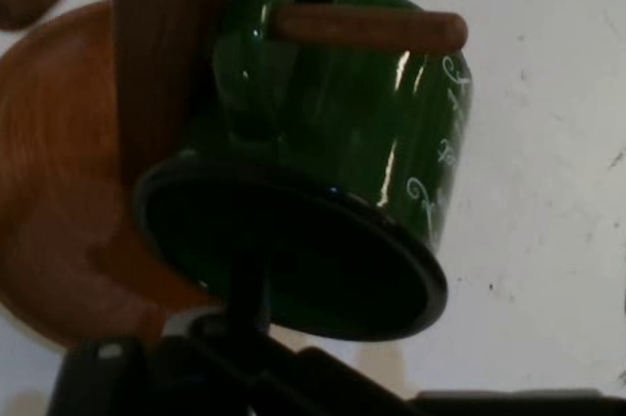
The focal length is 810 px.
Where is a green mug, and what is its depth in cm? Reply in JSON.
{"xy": [313, 169], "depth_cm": 19.3}
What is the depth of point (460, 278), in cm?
33.3
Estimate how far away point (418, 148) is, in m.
0.210
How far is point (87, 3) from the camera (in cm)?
35.8
